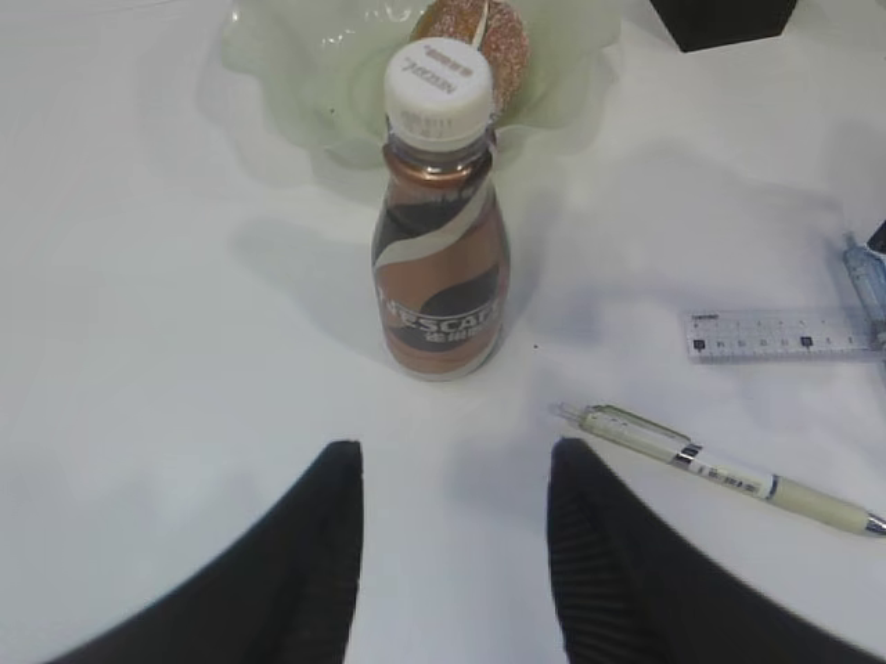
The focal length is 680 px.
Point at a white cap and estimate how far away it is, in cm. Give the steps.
Pixel: (438, 79)
Edges: (439, 38), (439, 151)
Size in the image = 151 - 38 = 113 px
Actual size ≈ 3.4 cm
Depth = focal length × actual size / size in the image = 680 × 3.4 / 113 = 20.5 cm
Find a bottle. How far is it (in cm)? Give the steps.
Pixel: (440, 259)
Edges: (384, 208), (499, 208)
Size in the image = 499 - 384 = 115 px
Actual size ≈ 4.1 cm
Depth = focal length × actual size / size in the image = 680 × 4.1 / 115 = 24.2 cm
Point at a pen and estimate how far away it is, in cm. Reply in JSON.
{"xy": [611, 422], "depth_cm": 30.9}
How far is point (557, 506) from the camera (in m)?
0.11
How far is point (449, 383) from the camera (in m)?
0.33
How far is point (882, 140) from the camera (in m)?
0.41
